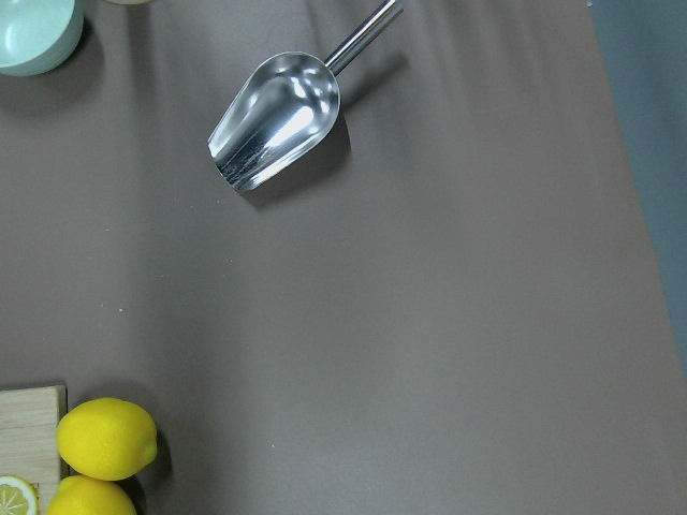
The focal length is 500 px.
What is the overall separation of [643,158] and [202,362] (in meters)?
0.478

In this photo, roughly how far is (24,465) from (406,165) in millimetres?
457

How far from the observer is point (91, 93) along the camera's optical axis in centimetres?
52.3

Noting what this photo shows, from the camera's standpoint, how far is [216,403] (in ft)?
1.541

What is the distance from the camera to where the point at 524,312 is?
474 millimetres

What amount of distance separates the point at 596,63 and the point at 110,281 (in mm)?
540

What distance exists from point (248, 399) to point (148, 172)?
0.820 ft

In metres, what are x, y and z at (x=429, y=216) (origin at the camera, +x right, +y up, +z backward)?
(0.084, 0.039, -0.491)

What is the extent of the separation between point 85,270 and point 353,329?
0.273m

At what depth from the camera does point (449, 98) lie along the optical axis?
51.0 centimetres

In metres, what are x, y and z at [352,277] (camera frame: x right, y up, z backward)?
(0.008, -0.021, -0.484)

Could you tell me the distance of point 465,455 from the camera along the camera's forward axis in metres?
0.456

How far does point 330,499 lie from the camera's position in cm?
45.3

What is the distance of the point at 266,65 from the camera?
476 millimetres

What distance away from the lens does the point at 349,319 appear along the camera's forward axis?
0.478 m

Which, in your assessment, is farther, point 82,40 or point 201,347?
point 82,40

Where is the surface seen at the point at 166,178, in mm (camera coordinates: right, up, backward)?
(-181, 79, -506)

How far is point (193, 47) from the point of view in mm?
527

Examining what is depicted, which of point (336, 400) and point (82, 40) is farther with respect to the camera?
point (82, 40)

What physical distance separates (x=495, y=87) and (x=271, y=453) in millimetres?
424

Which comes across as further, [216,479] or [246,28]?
[246,28]

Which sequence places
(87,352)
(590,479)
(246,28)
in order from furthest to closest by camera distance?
(246,28)
(87,352)
(590,479)

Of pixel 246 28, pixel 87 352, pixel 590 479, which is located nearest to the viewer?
pixel 590 479
